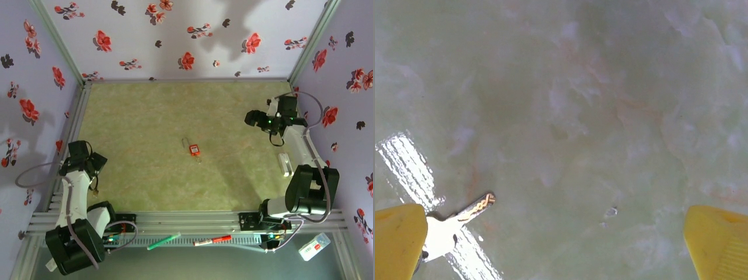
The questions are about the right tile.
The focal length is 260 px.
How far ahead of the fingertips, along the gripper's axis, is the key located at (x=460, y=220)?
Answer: The gripper's remaining advance to be level with the key located at (x=460, y=220) is 3.1 cm.
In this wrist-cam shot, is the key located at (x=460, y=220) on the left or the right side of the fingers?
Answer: To reach the key located at (x=460, y=220), the hand has to go left.
